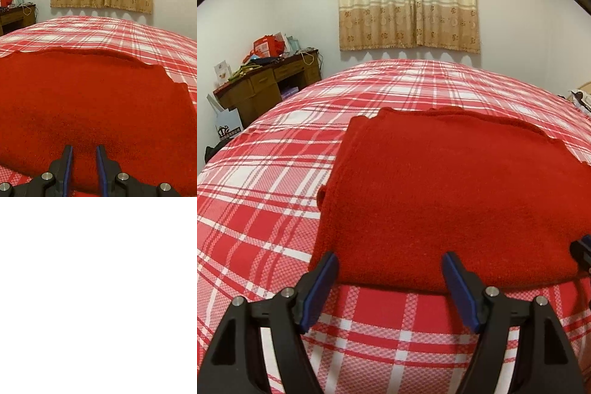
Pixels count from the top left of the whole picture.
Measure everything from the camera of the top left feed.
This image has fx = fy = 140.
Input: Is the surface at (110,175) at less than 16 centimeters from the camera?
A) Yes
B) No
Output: A
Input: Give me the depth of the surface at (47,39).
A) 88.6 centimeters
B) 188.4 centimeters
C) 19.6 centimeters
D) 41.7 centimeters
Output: D
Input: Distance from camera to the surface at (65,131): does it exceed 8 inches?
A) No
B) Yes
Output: A
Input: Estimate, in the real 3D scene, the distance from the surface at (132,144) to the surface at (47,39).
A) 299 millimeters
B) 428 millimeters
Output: B
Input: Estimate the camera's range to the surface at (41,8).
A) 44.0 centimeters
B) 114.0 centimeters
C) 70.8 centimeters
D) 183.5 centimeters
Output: D
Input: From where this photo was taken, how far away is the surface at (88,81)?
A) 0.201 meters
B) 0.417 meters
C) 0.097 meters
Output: A
